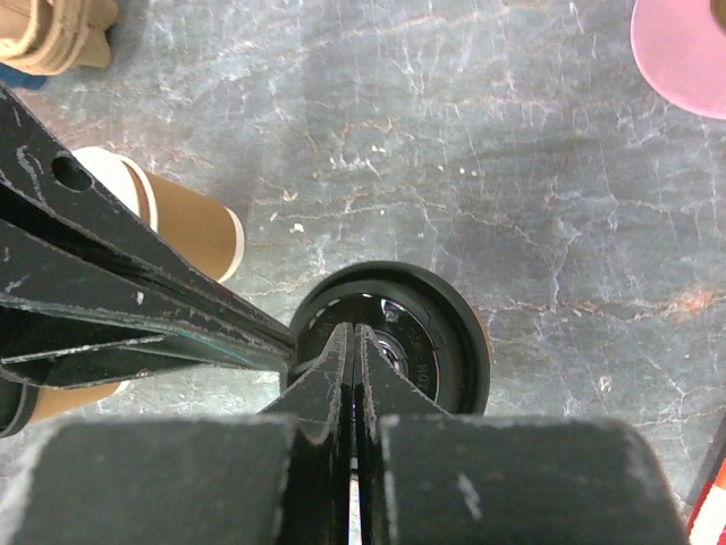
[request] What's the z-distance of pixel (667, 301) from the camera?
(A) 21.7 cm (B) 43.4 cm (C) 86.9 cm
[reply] A
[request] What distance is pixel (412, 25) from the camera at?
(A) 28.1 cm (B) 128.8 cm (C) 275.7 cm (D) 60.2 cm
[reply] A
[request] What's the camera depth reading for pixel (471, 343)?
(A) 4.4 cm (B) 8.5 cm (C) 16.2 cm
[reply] C
